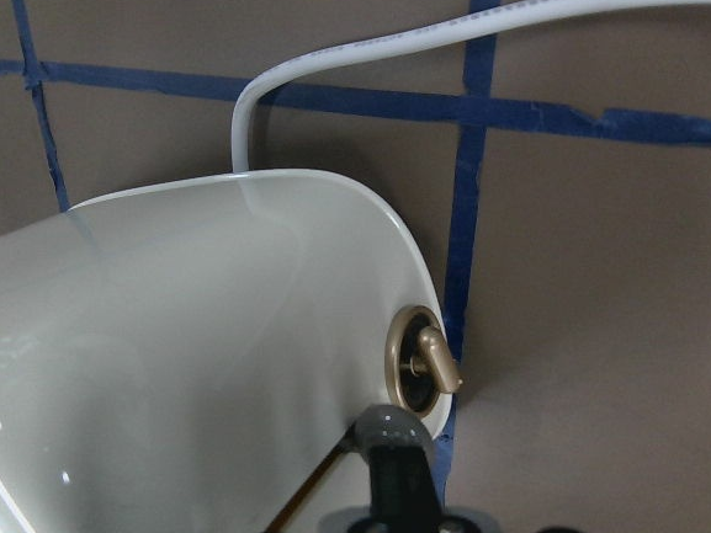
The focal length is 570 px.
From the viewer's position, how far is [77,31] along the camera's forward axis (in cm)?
27.7

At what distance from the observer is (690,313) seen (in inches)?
7.38

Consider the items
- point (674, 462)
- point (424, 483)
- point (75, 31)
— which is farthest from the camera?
point (75, 31)

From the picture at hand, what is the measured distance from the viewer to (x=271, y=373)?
0.486 ft

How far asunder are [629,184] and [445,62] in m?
0.073

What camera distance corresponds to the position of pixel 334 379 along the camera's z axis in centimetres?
16.4

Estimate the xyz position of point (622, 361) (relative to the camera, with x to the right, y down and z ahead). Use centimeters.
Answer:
(9.7, 3.5, 20.6)

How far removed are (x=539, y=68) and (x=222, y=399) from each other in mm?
139

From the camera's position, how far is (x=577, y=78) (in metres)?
0.177

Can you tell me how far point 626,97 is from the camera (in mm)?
173

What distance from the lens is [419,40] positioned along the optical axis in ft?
0.629

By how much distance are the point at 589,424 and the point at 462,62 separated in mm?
146

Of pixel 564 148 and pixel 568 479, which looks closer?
pixel 564 148

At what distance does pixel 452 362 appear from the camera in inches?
7.60

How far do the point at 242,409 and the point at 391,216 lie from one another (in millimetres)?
94

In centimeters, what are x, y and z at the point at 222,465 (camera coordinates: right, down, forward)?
(-3.1, 4.7, 13.3)

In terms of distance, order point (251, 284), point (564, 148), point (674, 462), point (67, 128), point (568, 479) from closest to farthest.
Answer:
1. point (251, 284)
2. point (564, 148)
3. point (674, 462)
4. point (568, 479)
5. point (67, 128)

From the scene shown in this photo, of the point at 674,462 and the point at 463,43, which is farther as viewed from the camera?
the point at 674,462

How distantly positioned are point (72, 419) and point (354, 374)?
0.258ft

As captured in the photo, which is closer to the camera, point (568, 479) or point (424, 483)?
point (424, 483)

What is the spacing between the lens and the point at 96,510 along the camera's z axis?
116 mm

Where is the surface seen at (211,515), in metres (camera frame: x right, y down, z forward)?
(-0.033, 0.057, 0.129)

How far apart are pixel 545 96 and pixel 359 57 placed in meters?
0.066
